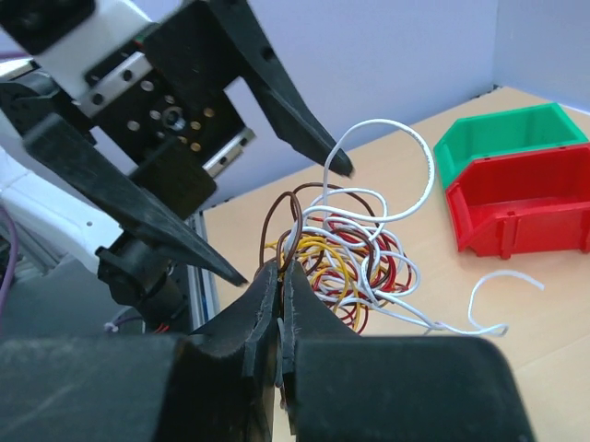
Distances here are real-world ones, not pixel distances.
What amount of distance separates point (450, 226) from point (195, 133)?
1.347ft

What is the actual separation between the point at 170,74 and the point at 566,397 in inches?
16.44

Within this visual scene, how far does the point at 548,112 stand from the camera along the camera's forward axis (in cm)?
53.6

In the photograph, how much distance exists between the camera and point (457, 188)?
512mm

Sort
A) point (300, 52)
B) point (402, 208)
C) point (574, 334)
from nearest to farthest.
point (574, 334)
point (402, 208)
point (300, 52)

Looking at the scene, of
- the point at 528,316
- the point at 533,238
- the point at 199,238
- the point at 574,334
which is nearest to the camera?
the point at 199,238

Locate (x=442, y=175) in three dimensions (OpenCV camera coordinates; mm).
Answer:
(225, -74, 558)

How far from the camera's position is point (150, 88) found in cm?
20.4

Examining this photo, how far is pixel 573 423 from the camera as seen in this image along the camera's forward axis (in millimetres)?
313

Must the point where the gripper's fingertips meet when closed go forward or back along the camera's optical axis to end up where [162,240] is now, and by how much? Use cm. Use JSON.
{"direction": "forward", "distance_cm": 4.2}

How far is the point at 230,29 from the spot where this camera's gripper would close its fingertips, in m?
0.133

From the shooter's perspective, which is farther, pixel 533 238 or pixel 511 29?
pixel 511 29

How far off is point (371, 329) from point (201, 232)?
1.235 ft

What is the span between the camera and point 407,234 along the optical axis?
536 mm

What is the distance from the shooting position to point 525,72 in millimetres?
732

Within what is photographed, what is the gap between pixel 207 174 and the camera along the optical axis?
9.43 inches

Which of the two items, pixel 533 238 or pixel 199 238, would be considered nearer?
pixel 199 238

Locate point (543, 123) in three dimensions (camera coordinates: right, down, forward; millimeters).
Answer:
(376, -153, 549)

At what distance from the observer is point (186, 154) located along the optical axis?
0.734 ft

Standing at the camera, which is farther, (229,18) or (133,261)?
(133,261)

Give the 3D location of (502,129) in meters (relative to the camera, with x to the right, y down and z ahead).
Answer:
(0.328, -0.150, 0.573)

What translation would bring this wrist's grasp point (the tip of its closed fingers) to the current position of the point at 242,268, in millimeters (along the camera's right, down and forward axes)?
(-80, 52, 428)

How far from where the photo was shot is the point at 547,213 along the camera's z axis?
396mm

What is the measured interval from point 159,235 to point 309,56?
0.590 metres

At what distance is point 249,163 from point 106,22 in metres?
0.582

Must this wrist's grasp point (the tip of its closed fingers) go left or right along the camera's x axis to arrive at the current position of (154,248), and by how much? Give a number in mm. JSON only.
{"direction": "left", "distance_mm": 73}

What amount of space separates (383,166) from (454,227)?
9.32 inches
